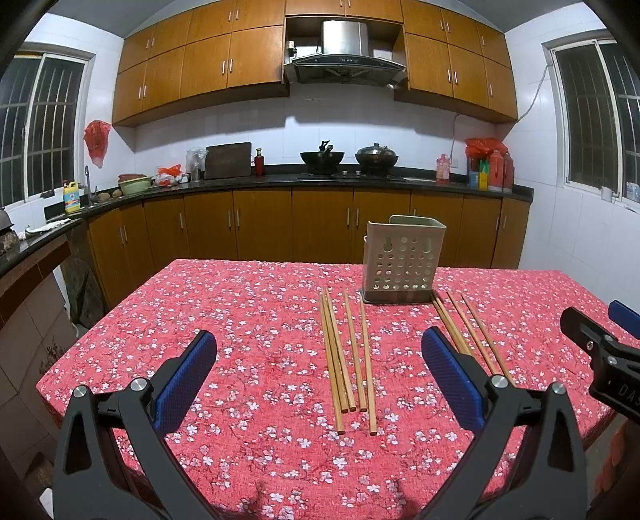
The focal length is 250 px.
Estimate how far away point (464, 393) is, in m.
0.067
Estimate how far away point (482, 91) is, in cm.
132.5
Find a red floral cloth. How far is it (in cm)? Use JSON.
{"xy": [259, 443], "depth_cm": 17.8}
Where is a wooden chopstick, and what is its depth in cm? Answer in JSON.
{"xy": [363, 318], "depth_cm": 37.0}
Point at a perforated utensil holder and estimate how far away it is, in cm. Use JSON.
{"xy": [403, 248], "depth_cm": 38.2}
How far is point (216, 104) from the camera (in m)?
1.686
